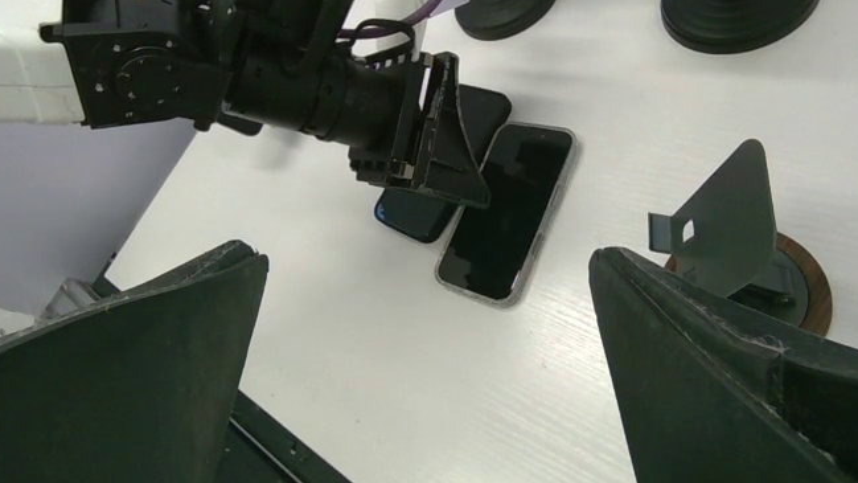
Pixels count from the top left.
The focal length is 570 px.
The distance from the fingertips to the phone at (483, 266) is thirty centimetres.
